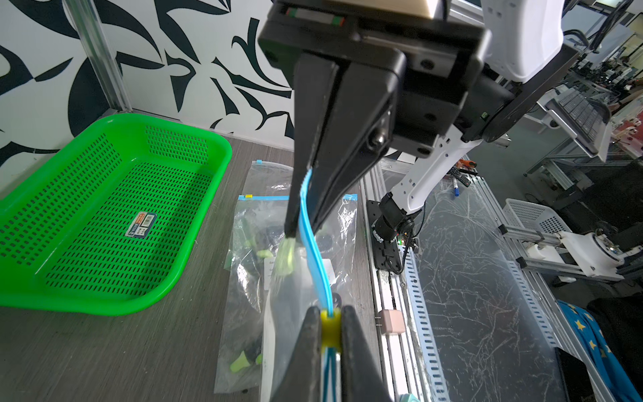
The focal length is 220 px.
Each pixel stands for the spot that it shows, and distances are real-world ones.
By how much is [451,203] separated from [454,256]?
0.206m

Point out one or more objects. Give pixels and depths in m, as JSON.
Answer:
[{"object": "small yellow slider", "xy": [330, 327], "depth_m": 0.084}]

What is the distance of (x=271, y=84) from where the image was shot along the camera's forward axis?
2.069 feet

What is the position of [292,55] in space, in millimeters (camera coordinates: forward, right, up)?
(108, -17, 62)

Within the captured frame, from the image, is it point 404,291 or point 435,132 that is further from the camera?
point 404,291

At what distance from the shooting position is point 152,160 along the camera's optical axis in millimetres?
530

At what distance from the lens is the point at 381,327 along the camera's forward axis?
462mm

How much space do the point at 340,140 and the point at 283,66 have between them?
5.4 centimetres

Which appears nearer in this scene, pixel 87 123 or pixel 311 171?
pixel 311 171

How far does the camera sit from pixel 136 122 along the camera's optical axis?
48.2 centimetres

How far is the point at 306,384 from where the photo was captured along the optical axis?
0.195 feet

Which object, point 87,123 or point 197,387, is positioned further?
point 87,123

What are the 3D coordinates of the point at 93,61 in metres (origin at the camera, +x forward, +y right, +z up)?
(0.546, -0.569, 0.301)

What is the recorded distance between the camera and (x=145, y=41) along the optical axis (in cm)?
55.0

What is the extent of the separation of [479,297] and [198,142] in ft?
2.571

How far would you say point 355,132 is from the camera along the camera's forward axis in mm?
97

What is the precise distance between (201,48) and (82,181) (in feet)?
1.242

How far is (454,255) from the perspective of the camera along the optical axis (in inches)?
25.39
